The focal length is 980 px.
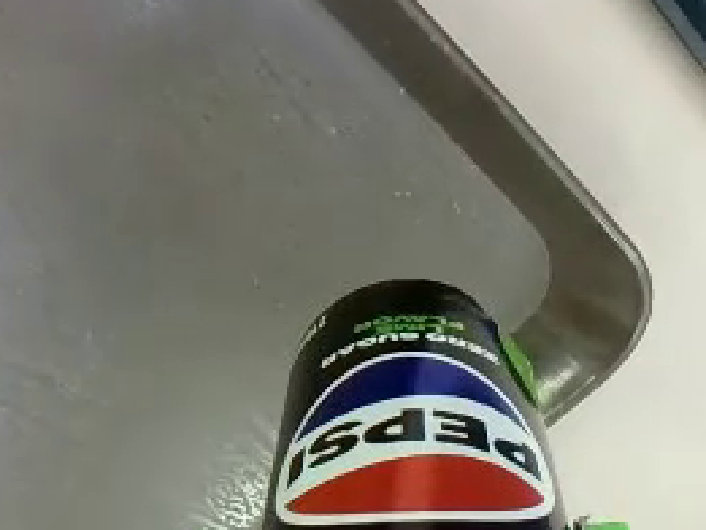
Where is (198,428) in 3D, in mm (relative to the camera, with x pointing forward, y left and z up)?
(298, 48, -50)

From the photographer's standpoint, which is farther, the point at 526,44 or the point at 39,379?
the point at 39,379

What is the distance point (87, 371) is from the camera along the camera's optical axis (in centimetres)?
28.6

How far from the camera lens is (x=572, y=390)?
0.279 m

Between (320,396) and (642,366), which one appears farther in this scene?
(642,366)

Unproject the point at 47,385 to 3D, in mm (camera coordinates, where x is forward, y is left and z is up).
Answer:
(287, 93, -36)

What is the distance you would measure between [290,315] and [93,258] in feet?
0.194

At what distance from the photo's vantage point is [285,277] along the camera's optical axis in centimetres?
27.8

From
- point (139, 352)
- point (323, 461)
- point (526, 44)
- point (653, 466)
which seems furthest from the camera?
point (653, 466)

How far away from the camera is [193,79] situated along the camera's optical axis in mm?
252

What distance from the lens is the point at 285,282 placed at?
279 millimetres

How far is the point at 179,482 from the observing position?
306 millimetres

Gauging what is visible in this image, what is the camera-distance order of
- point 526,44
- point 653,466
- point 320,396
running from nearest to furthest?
point 320,396 → point 526,44 → point 653,466

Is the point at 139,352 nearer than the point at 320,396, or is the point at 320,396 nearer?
the point at 320,396

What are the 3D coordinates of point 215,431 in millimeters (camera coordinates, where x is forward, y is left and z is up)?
(298, 43, -51)

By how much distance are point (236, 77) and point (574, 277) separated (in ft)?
0.365

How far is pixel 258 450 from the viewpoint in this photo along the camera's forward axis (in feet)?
0.993

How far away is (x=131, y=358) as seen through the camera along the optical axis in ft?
0.937

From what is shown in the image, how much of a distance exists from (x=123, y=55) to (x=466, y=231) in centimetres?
10.6

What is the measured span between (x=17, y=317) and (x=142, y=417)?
0.162 ft

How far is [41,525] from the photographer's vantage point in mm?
310

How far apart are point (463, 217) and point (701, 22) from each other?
0.286ft

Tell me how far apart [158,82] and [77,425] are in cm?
11.2
